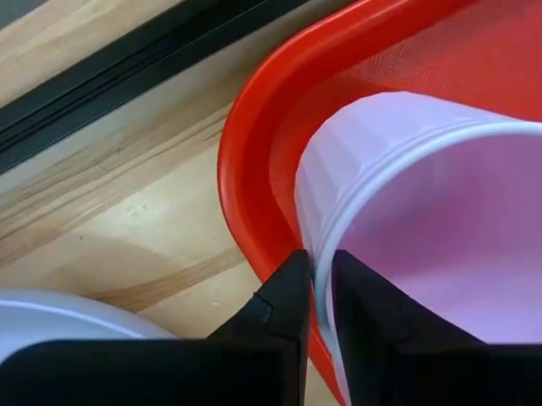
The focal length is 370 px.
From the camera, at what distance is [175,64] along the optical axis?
150 millimetres

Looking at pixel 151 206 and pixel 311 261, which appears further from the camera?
pixel 151 206

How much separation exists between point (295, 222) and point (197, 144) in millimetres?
62

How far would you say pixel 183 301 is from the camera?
0.676 ft

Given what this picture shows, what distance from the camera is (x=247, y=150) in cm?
15.7

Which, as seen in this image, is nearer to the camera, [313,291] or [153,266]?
[313,291]

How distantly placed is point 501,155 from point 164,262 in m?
0.163

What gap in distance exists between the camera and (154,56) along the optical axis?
14.9cm

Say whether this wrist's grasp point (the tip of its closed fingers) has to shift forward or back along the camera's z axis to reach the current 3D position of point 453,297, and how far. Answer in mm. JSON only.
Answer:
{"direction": "forward", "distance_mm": 25}

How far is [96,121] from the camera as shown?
0.169 m

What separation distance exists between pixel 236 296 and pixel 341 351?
0.119 metres

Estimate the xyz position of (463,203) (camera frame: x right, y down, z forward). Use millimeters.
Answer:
(78, 0, 143)

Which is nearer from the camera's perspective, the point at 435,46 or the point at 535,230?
the point at 535,230

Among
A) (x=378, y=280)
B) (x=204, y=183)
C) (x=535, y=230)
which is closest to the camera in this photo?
(x=378, y=280)

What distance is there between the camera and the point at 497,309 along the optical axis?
0.121 meters

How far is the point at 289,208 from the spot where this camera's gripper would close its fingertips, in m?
0.079

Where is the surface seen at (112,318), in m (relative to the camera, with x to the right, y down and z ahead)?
(-0.075, 0.055, 0.176)

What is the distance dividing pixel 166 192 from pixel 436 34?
145 millimetres

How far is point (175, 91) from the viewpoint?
0.542 feet

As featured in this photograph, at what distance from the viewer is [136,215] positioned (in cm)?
18.7

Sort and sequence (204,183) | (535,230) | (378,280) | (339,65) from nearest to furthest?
(378,280)
(535,230)
(339,65)
(204,183)

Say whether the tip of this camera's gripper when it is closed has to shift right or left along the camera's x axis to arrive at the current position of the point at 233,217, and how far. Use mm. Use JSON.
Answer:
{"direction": "left", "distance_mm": 33}

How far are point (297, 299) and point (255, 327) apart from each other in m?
0.014

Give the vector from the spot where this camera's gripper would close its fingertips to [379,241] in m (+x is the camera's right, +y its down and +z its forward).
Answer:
(0.034, -0.002, 0.059)

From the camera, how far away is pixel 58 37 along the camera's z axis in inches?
6.03

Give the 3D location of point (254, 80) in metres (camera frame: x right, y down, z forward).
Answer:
(-0.006, -0.048, 0.143)

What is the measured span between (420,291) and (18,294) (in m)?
0.176
